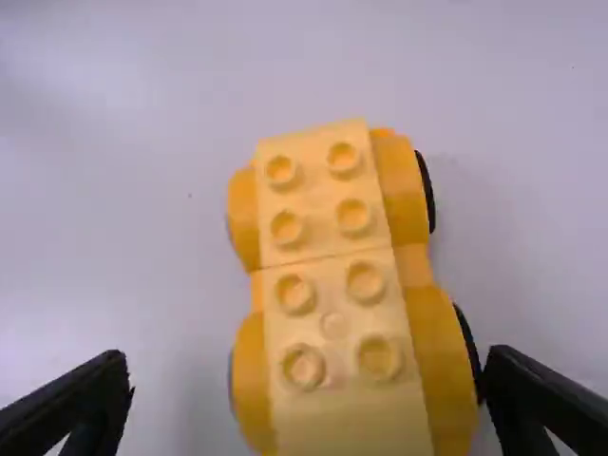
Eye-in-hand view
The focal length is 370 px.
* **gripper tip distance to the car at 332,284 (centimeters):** 2.5
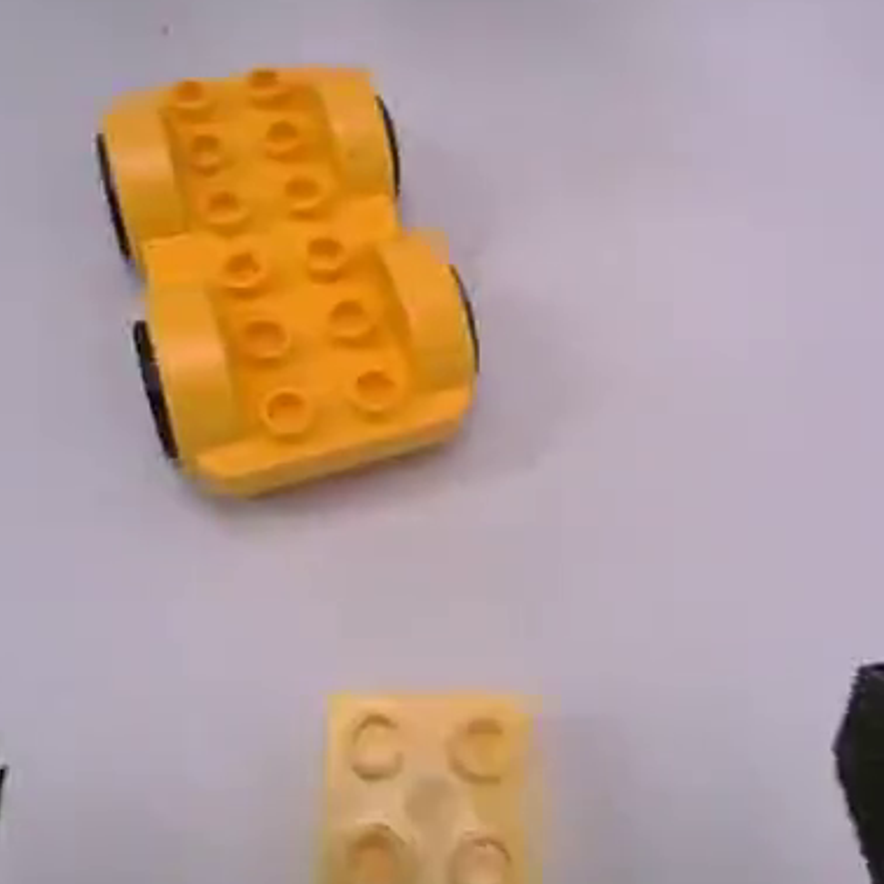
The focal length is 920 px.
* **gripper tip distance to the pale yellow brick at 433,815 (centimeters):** 5.1
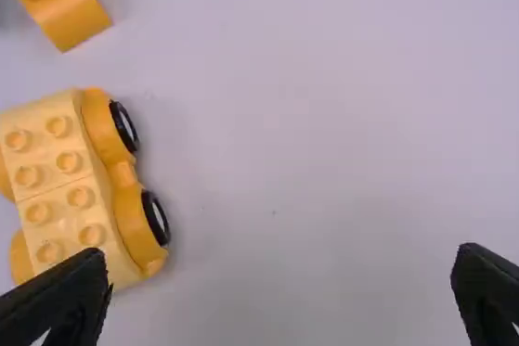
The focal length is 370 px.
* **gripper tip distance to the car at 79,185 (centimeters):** 10.0
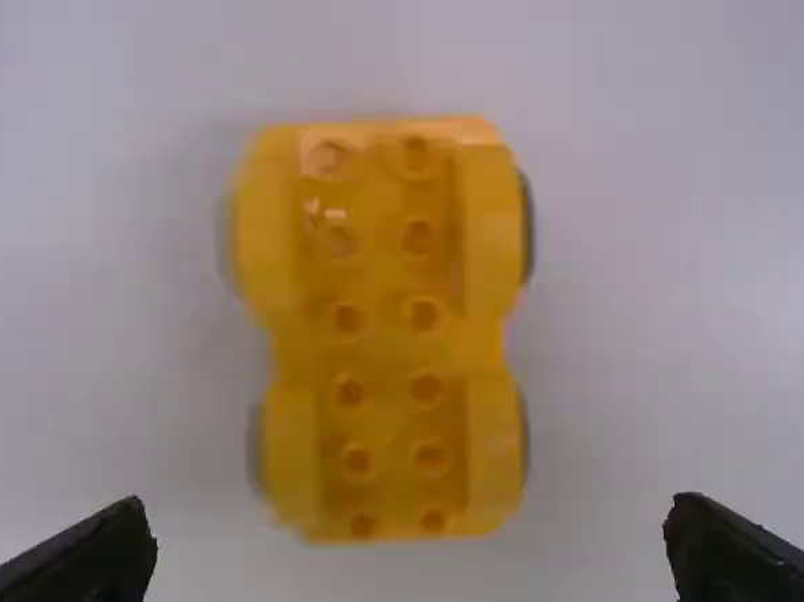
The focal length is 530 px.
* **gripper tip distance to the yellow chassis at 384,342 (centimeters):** 3.8
